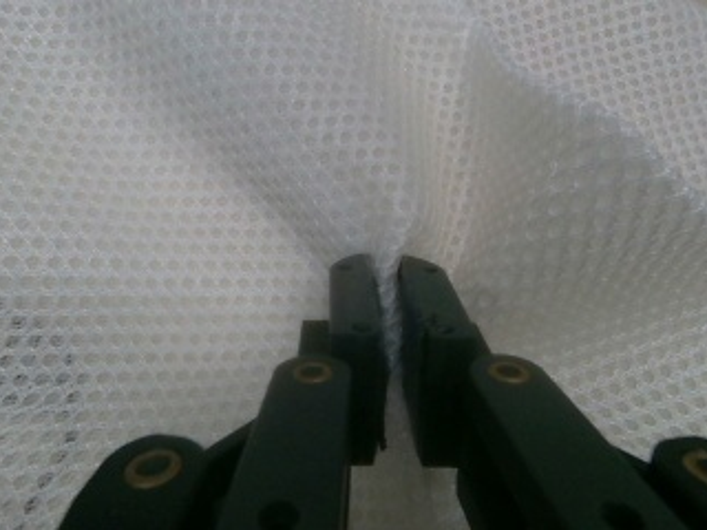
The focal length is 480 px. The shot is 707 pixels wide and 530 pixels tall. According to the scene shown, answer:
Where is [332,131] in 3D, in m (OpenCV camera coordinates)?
(-0.006, -0.035, 0.125)

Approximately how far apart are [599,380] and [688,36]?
5.40 inches

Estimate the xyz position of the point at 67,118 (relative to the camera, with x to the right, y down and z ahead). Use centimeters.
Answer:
(-7.9, -4.1, 13.0)

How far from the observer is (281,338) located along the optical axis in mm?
119

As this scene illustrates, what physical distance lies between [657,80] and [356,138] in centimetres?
12.4

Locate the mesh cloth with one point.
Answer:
(146,166)

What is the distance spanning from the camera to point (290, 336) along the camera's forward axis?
0.120 meters

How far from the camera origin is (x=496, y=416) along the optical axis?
0.063m

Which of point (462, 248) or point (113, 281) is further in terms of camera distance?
point (462, 248)

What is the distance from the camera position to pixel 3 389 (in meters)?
0.095

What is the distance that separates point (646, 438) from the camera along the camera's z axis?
0.375ft

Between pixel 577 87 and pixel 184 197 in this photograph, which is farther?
pixel 577 87

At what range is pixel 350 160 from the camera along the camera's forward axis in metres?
0.124

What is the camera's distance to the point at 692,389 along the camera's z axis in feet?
0.394

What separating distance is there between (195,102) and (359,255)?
0.062 meters

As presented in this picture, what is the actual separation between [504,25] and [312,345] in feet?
0.467

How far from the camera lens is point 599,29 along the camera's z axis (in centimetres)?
17.3

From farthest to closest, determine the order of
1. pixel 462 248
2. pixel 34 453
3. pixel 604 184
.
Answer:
1. pixel 462 248
2. pixel 604 184
3. pixel 34 453
